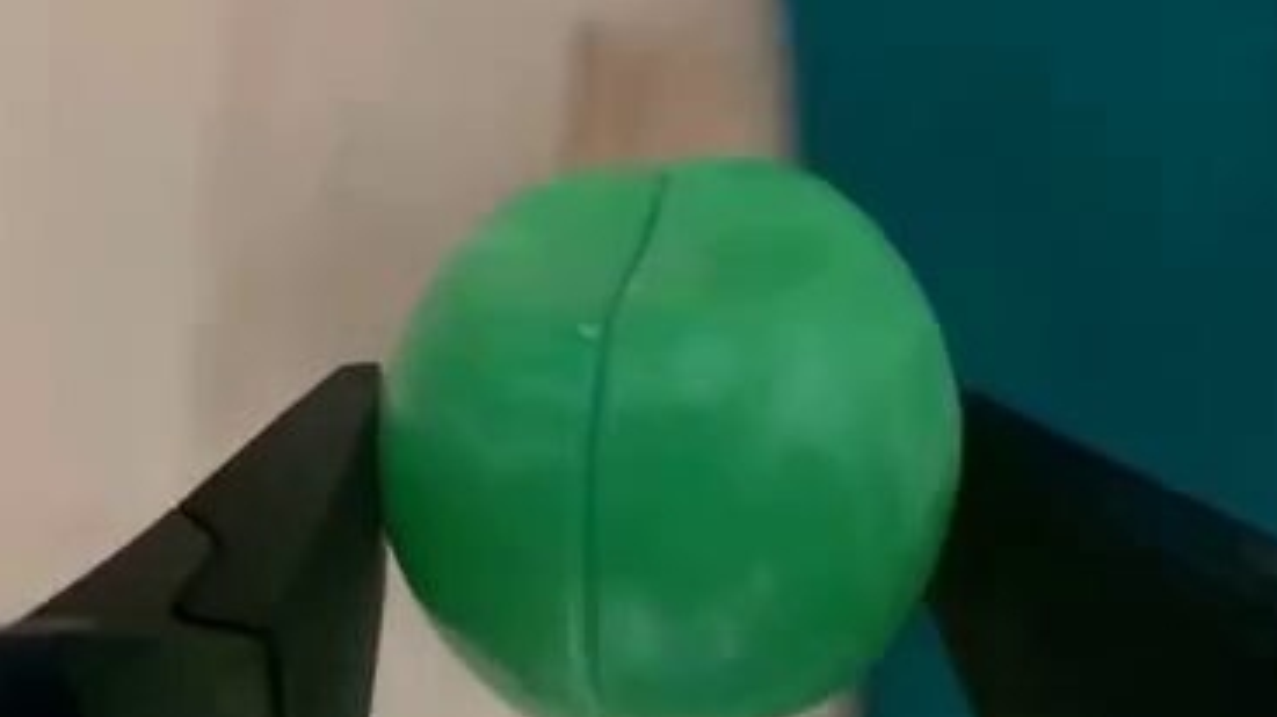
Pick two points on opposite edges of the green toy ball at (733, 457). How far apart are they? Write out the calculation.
Actual size ~ 4.4 cm
Endpoints: (384, 457), (958, 457)
Apparent size = 958 - 384 = 574 px
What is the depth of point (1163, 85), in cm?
12.6
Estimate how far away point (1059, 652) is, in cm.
8.1
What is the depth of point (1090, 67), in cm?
12.6
